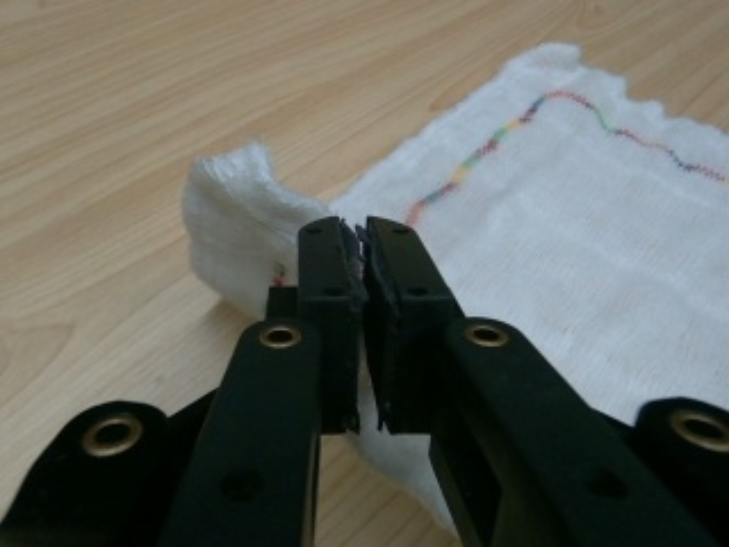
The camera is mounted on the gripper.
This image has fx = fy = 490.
How far from the camera would you say the spot at pixel (588, 338) is (millimeters)? Answer: 179
Please tell me the depth of the towel located at (611, 215) as seen from the camera. In millimeters, please. Answer: 211
Which is further into the scene, the spot at pixel (197, 28) or the spot at pixel (363, 500)? Answer: spot at pixel (197, 28)
If you stretched a string from the spot at pixel (137, 174) straight to the towel located at (611, 215), how long would it be (millimeters)? Answer: 191
